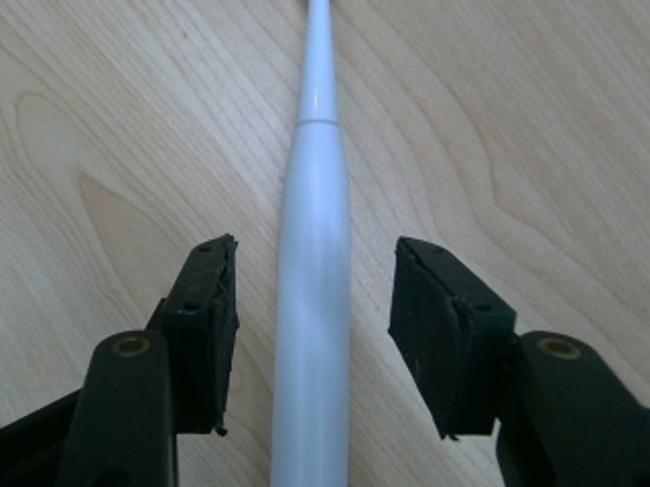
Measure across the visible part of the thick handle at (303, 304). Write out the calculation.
Actual span ~ 2.3 cm
Opposite edges: (279, 304), (348, 305)
Span in pixels = sqrt((348 - 279)**2 + (305 - 304)**2) = 69 px
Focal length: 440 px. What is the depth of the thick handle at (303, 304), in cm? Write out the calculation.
Depth = focal length * actual span / span in pixels = 440 * 2.3 / 69 = 14.7 cm
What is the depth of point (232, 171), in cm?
16.8
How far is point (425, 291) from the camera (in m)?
0.084
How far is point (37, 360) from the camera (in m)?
0.163
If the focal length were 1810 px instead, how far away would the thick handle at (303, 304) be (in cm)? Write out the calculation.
Depth = focal length * actual span / span in pixels = 1810 * 2.3 / 69 = 60.3 cm
